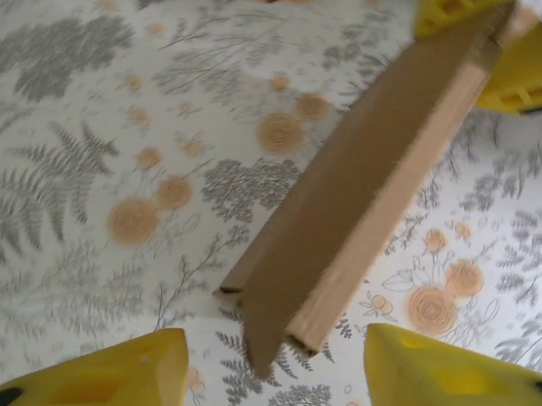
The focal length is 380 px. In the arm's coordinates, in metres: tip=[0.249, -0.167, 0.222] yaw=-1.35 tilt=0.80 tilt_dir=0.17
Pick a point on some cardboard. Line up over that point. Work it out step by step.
Cardboard: at (295, 280)
Going straight down, the gripper lands at: (270, 343)
Gap right in the image ≈ 0.010 m
Gap up in the image ≈ 0.023 m
Image right, in the arm's axes = (cos(yaw), sin(yaw)) = (cos(-1.35), sin(-1.35)) = (0.219, -0.976)
Image up, in the arm's axes = (-sin(yaw), cos(yaw)) = (0.976, 0.219)
Move = gap right × image right + gap up × image up = 0.010 × (0.219, -0.976) + 0.023 × (0.976, 0.219) = (0.025, -0.005) m
Target = tip + move = (0.249, -0.167) + (0.025, -0.005) = (0.274, -0.172) m
Length of the move = √(0.025² + (-0.005)²) = 0.025 m
Lined up to begin with (within 0.02 m)? 0.025 ≥ 0.02, so no
